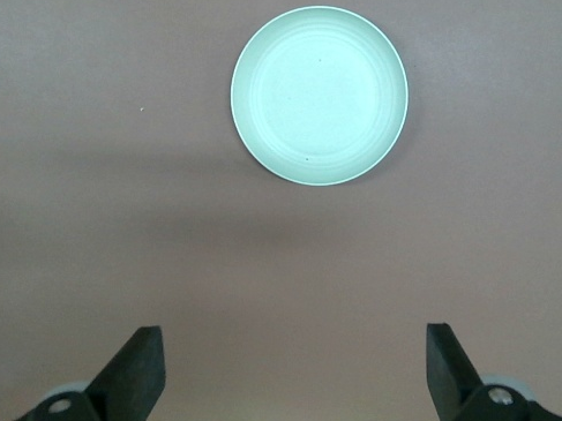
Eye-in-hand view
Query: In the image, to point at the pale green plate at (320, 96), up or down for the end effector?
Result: Up
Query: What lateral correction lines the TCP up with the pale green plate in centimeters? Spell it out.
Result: One centimetre to the right
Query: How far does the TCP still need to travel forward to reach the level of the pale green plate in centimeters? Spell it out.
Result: Forty-three centimetres
